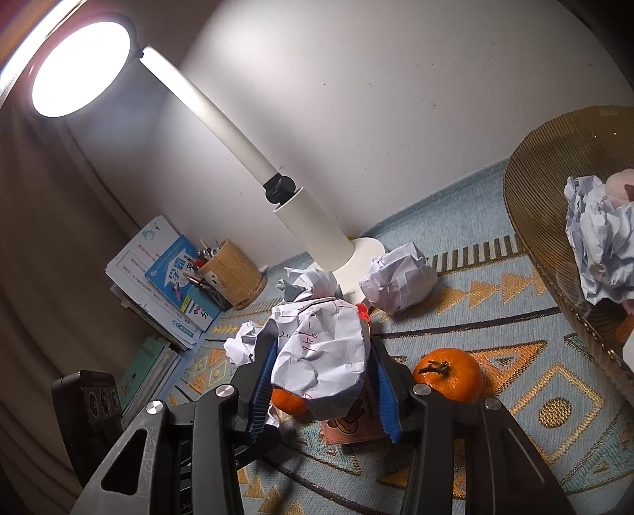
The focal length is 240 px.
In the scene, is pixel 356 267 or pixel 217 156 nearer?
pixel 356 267

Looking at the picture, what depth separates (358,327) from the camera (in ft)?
0.337

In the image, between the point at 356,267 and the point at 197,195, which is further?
the point at 197,195

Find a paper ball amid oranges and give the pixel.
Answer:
[450,374]

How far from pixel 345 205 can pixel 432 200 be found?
116 mm

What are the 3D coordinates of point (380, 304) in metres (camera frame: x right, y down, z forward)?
(0.047, 0.019, 0.181)

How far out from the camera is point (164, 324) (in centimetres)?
49.8

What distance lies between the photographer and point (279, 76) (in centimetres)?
20.9

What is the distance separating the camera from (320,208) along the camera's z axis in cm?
27.3

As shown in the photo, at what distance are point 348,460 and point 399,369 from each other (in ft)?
0.287

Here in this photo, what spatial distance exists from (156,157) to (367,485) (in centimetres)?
62.5

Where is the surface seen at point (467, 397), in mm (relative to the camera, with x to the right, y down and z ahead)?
(71, 56, 91)

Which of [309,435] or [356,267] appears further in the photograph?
[356,267]

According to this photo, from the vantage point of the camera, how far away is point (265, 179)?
0.250m

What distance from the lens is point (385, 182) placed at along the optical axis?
266 millimetres

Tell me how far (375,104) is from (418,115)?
0.047 m

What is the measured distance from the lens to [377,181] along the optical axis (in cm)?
27.1

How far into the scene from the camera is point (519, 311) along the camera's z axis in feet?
0.385
